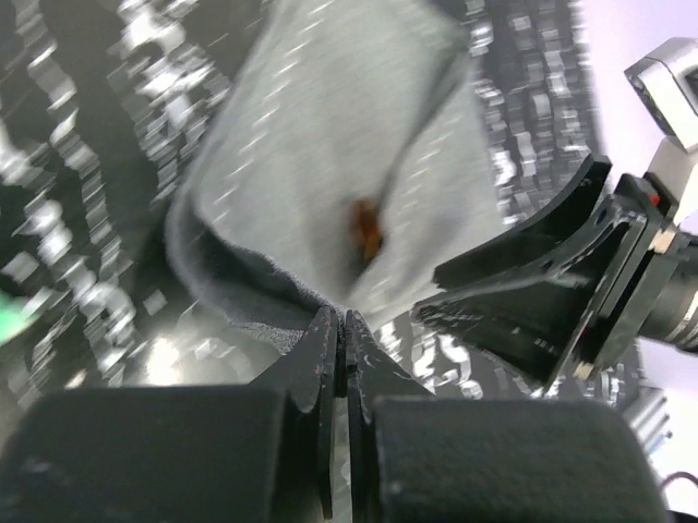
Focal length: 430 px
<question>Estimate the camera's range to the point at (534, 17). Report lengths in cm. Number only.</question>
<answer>54.0</answer>
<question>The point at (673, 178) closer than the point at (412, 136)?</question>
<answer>Yep.</answer>
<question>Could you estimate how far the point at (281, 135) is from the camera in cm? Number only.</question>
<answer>31.6</answer>
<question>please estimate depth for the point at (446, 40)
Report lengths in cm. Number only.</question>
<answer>43.2</answer>
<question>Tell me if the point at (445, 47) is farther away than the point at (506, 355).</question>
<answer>Yep.</answer>
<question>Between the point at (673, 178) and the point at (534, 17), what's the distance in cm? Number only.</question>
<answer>45.7</answer>
